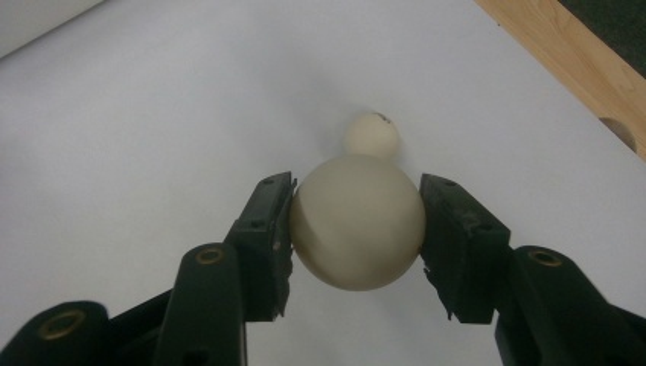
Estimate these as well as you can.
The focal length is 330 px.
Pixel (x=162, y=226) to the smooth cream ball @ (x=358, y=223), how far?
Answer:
18.6 centimeters
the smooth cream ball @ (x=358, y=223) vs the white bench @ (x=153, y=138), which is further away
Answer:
The white bench
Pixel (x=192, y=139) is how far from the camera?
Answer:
24.5 centimeters
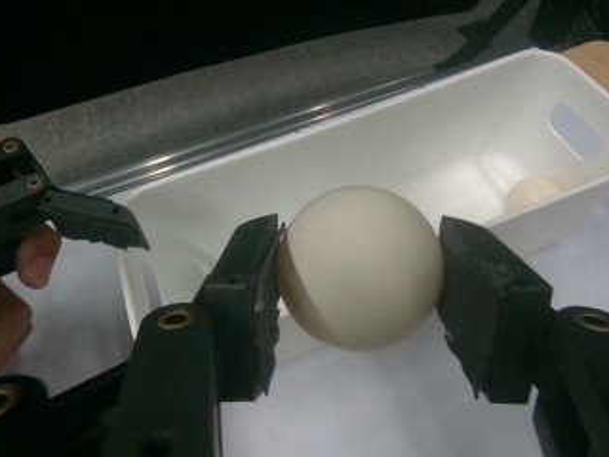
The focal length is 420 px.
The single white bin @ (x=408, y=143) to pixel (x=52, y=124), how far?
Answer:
150.5 centimeters
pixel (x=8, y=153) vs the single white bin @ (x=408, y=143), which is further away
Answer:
The single white bin @ (x=408, y=143)
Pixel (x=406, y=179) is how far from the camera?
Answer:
31.0 centimeters
